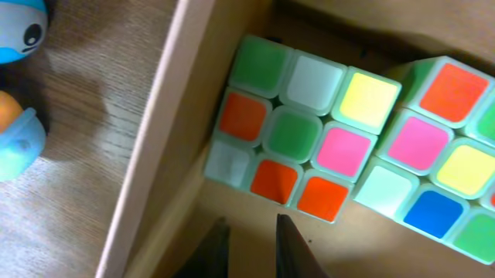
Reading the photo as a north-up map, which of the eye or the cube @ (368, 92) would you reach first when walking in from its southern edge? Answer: The cube
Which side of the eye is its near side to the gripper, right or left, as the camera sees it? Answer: Right
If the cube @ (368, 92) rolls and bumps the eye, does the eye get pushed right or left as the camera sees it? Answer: Left
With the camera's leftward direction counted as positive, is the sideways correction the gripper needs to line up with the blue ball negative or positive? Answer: Positive
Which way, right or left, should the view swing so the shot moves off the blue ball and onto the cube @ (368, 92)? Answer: Right
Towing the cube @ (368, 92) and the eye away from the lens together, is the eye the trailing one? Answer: No
